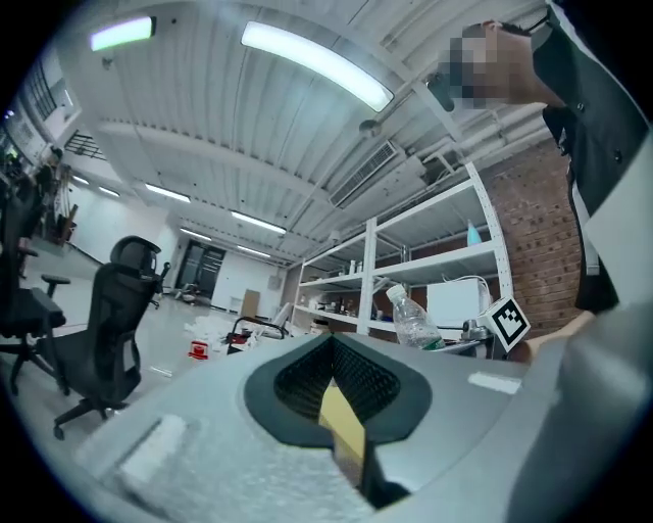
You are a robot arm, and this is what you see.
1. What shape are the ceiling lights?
Long and narrow strips
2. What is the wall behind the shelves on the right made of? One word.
Brick
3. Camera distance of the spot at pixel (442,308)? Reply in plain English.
The depth is 71 centimeters.
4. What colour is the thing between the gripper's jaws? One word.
Yellow
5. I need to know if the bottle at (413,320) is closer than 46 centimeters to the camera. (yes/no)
Yes.
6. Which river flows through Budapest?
The Danube flows through Budapest.
